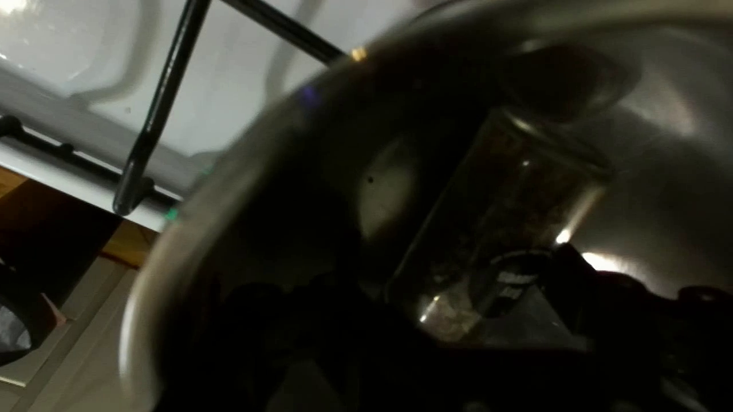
Distance of pixel (71, 134) from the lens? Use centimetres. No need to be exact. -> 20 centimeters, roughly.
i need the depth for pixel (269, 78)
Use centimetres. No need to be exact. -> Maybe 20 centimeters.
What's the range from the camera to pixel (64, 198)? Use centimetres. No need to be exact. -> Maybe 119 centimeters.
Estimate the depth separation of pixel (59, 165) relative to pixel (442, 321). Use centimetres. No need to be exact. -> Pixel (59, 165) is farther by 4 centimeters.
Say whether pixel (507, 216) is located less than 6.9 centimeters from the camera that shot this. -> no
Depth estimate for pixel (72, 308), please. Use centimetres. No need to be exact. -> It's roughly 140 centimeters from the lens.
Tell me the distance between pixel (59, 165) and pixel (64, 198). Use centimetres. No need to be exact. -> roughly 122 centimeters
